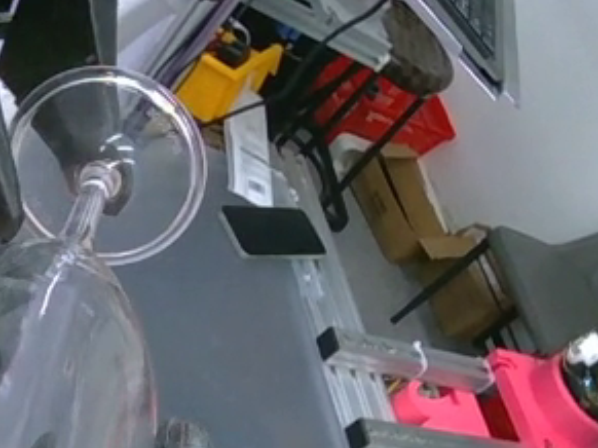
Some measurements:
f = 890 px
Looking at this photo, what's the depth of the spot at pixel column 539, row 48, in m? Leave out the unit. 2.984
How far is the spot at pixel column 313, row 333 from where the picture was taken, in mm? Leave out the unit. 971
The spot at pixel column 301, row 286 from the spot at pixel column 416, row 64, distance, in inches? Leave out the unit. 45.0
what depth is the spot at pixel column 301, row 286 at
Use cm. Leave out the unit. 101.2
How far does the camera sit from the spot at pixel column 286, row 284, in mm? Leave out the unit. 1000
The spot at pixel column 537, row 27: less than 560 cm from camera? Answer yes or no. yes
